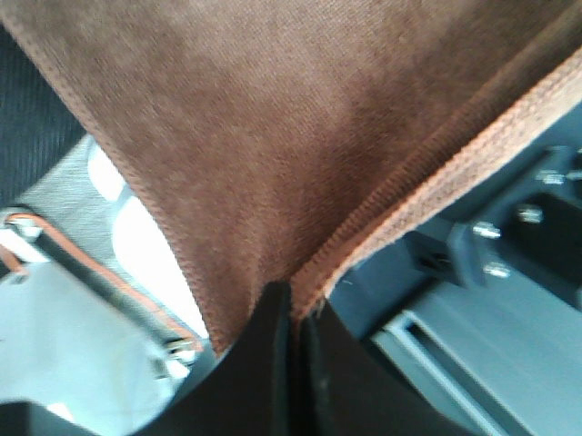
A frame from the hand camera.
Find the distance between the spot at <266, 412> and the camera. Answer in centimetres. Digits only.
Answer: 6
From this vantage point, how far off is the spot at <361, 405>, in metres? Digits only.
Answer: 0.07
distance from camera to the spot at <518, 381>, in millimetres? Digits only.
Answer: 312
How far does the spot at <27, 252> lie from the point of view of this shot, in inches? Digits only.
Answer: 40
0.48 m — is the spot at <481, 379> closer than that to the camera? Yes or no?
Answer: Yes.
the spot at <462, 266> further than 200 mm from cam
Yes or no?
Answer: Yes.
